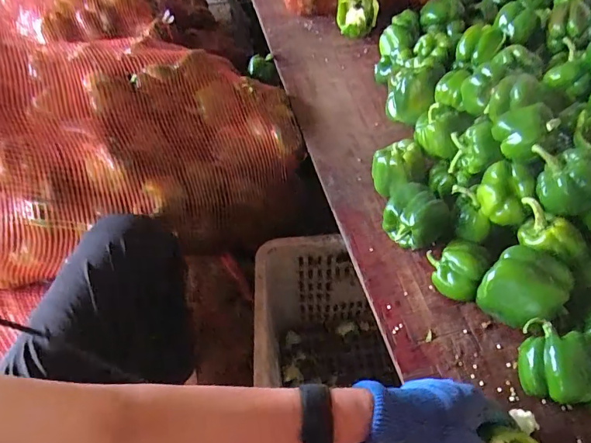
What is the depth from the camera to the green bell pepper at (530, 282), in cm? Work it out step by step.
Edges: (490, 268), (563, 311)
Physical size parallel to the image plane ≈ 10.2 cm
Apparent size = sqrt((563 - 490)^2 + (311 - 268)^2) = 85 px
Focal length ≈ 430 px
Distance from the camera = focal length * physical size / apparent size = 430 * 10.2 / 85 = 51.6 cm
